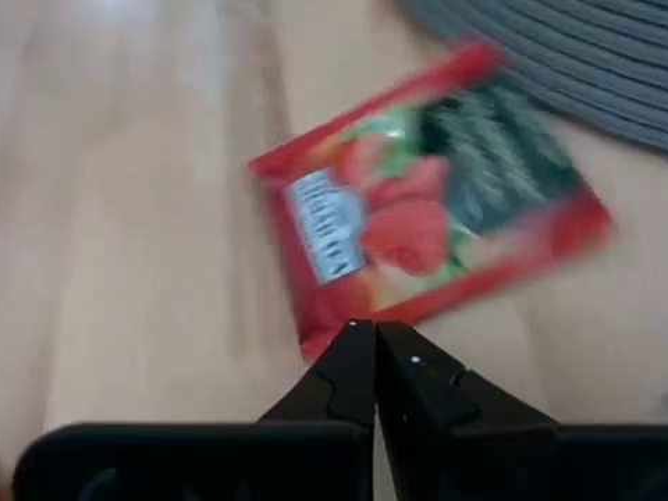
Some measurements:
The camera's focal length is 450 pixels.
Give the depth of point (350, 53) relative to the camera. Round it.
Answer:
14 centimetres.
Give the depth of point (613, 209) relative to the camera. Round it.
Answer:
10 centimetres.
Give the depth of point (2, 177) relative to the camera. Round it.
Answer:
19 centimetres.
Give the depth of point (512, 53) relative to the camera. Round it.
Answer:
12 centimetres.
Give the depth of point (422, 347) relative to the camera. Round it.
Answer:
9 centimetres.
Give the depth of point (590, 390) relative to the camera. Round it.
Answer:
9 centimetres.
